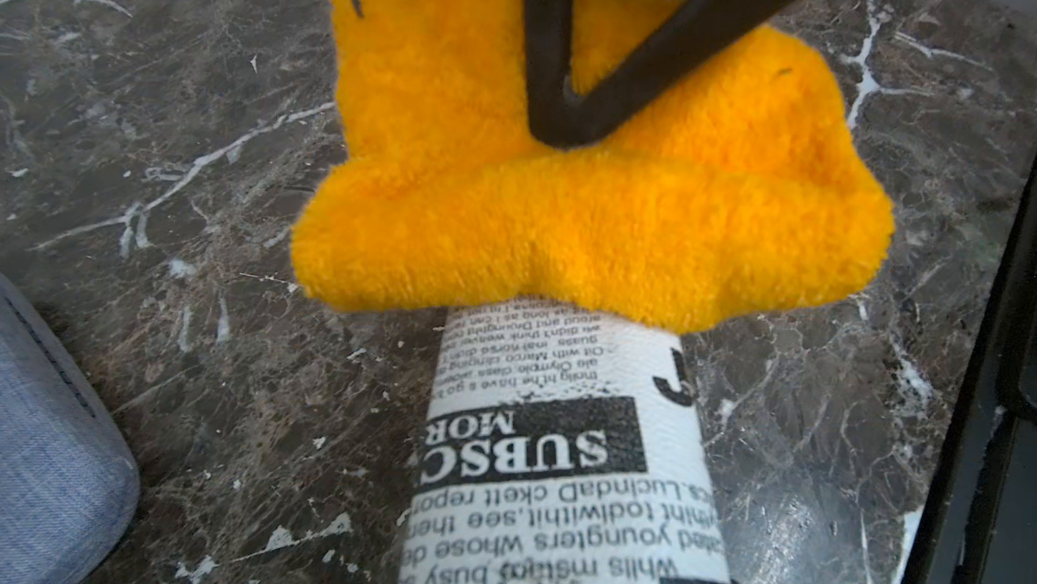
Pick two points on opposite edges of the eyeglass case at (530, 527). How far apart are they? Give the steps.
True span ≈ 5.6 cm
Edges: (406, 527), (719, 527)
Span in the image = 719 - 406 = 313 px
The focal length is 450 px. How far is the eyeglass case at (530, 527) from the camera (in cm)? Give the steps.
Distance = focal length * true span / span in the image = 450 * 5.6 / 313 = 8.1 cm
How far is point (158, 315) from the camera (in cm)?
21.5
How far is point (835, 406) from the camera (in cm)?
20.9
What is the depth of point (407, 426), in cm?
19.7
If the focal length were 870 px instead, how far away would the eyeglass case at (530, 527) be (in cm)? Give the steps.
Distance = focal length * true span / span in the image = 870 * 5.6 / 313 = 15.6 cm
